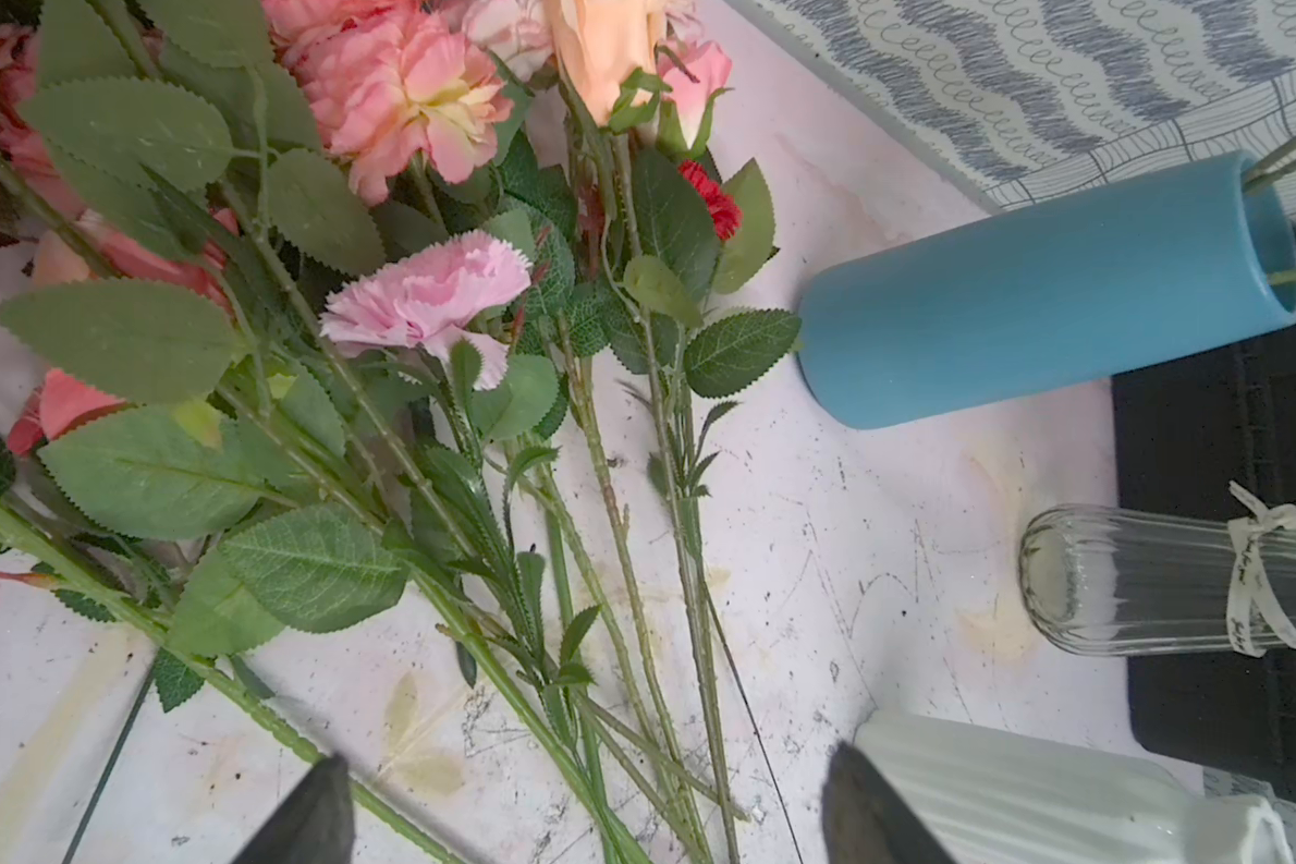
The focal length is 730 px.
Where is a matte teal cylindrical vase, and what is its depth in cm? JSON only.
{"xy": [1116, 277], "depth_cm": 31.4}
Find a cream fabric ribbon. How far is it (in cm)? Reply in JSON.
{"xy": [1254, 604], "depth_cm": 43.9}
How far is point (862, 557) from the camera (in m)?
0.457
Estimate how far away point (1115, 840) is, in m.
0.308
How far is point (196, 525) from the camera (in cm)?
22.9
